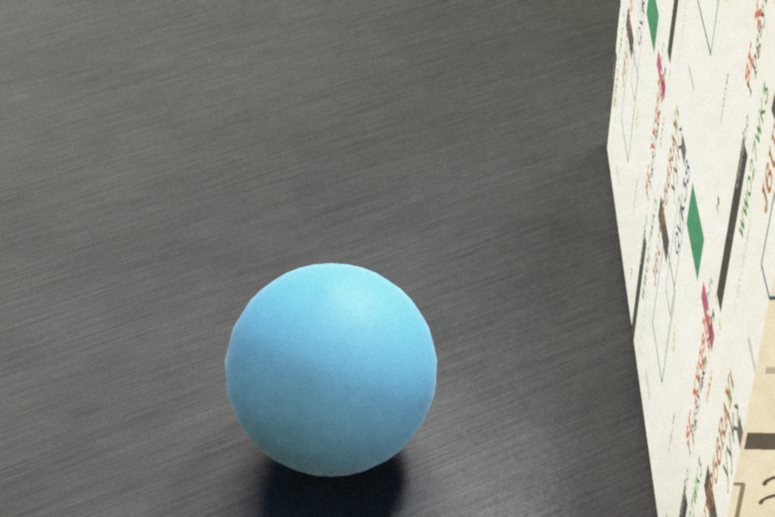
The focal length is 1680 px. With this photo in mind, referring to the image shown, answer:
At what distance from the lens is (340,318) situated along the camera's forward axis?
0.501 metres

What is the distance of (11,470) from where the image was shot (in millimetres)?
540

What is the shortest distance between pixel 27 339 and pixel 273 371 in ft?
0.424

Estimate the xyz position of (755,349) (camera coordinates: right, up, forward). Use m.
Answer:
(0.084, -0.021, 0.383)

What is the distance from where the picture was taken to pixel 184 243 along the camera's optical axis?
63.3 centimetres

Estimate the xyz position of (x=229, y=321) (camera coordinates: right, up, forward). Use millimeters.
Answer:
(-56, -23, 598)

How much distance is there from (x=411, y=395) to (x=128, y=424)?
0.106m

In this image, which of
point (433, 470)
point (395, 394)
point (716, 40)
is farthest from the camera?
point (433, 470)

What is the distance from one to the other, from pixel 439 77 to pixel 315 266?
223mm

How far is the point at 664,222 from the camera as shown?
0.524m

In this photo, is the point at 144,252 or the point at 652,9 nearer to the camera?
the point at 652,9

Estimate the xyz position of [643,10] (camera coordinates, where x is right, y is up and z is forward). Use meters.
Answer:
(0.089, 0.086, 0.582)

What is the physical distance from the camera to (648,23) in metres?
0.570

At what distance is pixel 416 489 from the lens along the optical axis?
1.754 ft

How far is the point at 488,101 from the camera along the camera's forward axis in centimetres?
71.2

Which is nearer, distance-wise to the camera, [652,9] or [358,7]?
[652,9]

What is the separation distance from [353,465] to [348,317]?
0.047 metres

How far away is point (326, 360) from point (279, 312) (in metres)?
0.022

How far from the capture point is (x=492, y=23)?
76.2cm

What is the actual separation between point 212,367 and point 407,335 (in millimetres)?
98

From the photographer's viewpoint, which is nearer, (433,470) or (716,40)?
(716,40)

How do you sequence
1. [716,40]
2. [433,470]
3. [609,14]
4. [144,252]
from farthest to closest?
[609,14]
[144,252]
[433,470]
[716,40]

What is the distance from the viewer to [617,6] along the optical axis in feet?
2.544
